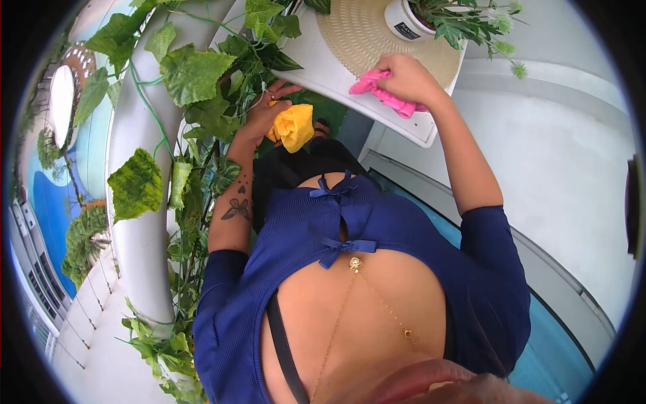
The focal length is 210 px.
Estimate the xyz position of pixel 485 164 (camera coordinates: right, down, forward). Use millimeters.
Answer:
(247, -65, 242)

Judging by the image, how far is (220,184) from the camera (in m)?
0.304

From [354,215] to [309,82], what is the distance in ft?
0.867

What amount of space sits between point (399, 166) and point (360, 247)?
36.86 inches

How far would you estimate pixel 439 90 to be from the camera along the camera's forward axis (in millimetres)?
219

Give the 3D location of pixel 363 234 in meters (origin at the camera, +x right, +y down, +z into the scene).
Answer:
(0.038, 0.027, 0.199)

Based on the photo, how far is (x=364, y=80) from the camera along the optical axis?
0.947 feet

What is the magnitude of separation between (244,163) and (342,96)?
218 millimetres

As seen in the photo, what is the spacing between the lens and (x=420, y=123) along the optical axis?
15.98 inches

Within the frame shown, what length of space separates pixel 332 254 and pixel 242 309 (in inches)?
4.00

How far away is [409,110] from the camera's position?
277 millimetres

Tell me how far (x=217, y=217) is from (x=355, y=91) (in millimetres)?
316

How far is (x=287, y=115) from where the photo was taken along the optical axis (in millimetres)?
333

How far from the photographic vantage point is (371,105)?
37.2 centimetres

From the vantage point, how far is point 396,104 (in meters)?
0.278

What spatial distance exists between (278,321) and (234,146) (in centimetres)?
27.0

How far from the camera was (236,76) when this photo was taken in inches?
8.11

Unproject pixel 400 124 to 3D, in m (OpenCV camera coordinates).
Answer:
(0.162, -0.177, 0.398)
